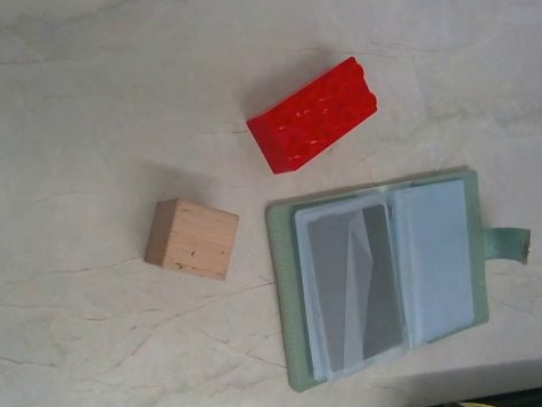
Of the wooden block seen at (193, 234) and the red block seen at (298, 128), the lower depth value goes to the wooden block.
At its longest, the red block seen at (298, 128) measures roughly sixty-four millimetres.
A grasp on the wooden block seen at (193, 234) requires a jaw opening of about thirty-seven millimetres.
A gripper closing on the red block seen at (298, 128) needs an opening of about thirty-one millimetres.
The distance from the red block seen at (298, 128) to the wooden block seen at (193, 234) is seventy-nine millimetres.
